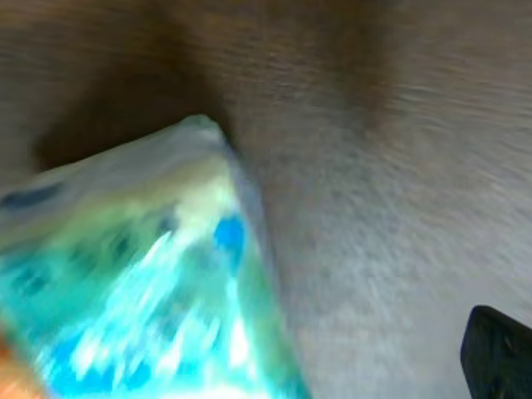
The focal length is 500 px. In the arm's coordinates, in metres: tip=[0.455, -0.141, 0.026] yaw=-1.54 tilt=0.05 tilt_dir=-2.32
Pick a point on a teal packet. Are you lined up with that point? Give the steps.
Teal packet: at (111, 268)
Spot straight below the gripper: (217, 337)
Offset right in the image: about -0.017 m
Offset up in the image: about 0.020 m
Image right, in the arm's axes = (cos(yaw), sin(yaw)) = (cos(-1.54), sin(-1.54)) = (0.031, -1.000)
Image up, in the arm's axes = (-sin(yaw), cos(yaw)) = (1.000, 0.031)
Move = offset right * image right + offset up * image up = -0.017 * (0.031, -1.000) + 0.020 * (1.000, 0.031) = (0.019, 0.018) m
Goal = tip + move = (0.455, -0.141) + (0.019, 0.018) = (0.474, -0.123) m
Distance to move = sqrt(0.019^2 + 0.018^2) = 0.026 m
Lined up (within 0.02 m)? 0.026 >= 0.02, so no
